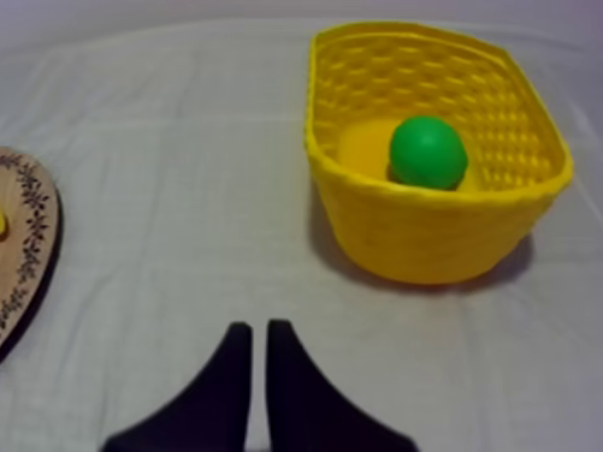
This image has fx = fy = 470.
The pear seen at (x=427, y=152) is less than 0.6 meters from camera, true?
Yes.

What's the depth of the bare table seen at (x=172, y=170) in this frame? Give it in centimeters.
Around 39.2 centimeters.

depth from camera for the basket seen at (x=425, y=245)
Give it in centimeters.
Around 27.1 centimeters.

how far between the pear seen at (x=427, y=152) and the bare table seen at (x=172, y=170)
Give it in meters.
Around 0.213 meters.

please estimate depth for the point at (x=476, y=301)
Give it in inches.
Around 12.3 inches.

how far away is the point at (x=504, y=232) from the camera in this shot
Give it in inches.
Around 10.5 inches.

